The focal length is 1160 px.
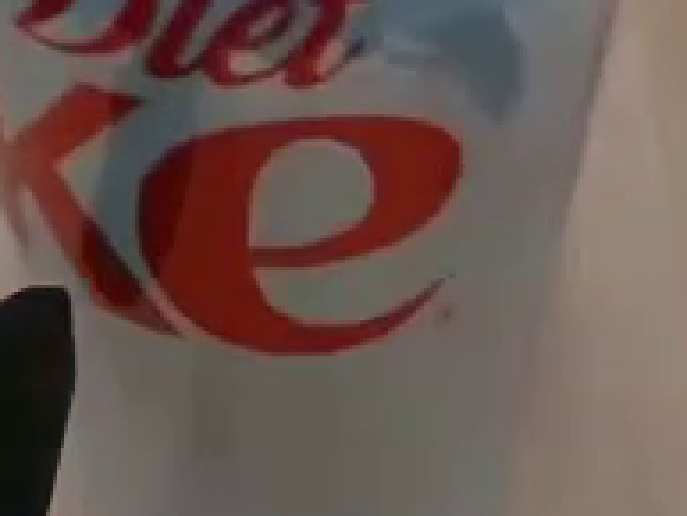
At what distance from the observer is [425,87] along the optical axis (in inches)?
3.68

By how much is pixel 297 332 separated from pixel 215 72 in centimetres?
3.2

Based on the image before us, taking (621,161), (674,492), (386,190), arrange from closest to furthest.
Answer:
(386,190) → (674,492) → (621,161)

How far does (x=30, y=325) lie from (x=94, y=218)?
1.4cm

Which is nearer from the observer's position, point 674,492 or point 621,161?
point 674,492

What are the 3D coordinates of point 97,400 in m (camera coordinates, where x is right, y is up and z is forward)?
(-0.028, -0.016, 0.132)

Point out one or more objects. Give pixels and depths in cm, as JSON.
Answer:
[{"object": "can", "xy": [272, 48], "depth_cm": 8.8}]

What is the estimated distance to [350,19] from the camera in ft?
0.289

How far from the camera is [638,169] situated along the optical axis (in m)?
0.224

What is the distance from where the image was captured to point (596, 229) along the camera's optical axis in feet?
0.700

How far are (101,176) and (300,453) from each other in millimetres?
42

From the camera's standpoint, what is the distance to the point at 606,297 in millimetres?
204

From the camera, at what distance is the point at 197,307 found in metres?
0.111

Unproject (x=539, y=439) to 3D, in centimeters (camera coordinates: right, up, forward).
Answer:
(3.1, -2.8, 18.5)

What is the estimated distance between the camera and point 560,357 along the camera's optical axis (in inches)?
7.68

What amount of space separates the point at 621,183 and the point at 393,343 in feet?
0.386

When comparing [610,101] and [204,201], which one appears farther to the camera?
[610,101]

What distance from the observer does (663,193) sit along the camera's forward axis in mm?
220
